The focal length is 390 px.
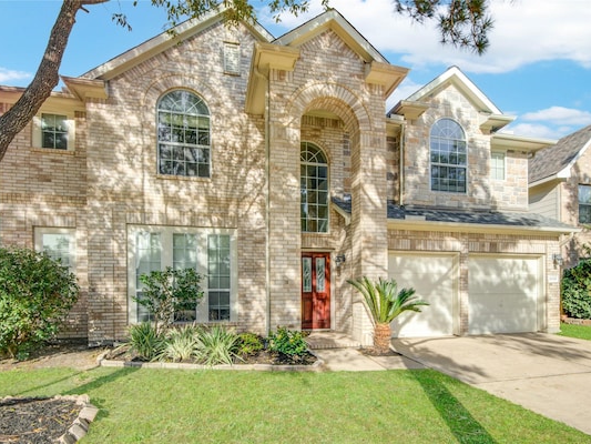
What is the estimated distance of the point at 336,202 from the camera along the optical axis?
10.2 meters

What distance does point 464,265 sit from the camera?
10346 mm

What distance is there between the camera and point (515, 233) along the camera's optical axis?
1069 cm

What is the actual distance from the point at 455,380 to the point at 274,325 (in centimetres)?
354

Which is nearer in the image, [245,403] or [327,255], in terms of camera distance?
[245,403]

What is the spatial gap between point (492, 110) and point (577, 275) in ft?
21.3

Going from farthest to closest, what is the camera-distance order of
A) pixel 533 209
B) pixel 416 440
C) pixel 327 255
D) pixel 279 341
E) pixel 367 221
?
pixel 533 209, pixel 327 255, pixel 367 221, pixel 279 341, pixel 416 440

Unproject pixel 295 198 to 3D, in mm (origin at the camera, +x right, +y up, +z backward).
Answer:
(6, 512, -8279)

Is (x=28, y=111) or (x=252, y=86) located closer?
(x=28, y=111)

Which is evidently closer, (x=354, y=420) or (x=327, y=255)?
(x=354, y=420)

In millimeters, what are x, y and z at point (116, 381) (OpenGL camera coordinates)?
(-2649, -2367, -5832)

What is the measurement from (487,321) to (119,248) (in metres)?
9.79

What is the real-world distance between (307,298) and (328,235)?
5.73 feet

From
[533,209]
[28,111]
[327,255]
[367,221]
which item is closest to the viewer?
[28,111]

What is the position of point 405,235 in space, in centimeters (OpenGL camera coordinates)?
(286, -36, -993)

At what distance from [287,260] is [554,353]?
20.2 ft

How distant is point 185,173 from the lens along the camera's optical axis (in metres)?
9.54

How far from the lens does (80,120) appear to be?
31.6ft

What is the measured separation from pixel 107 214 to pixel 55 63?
170 inches

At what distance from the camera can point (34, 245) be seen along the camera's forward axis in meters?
9.35

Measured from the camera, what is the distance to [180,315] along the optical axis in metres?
9.18

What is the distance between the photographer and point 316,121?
412 inches

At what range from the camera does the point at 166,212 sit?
30.3 ft
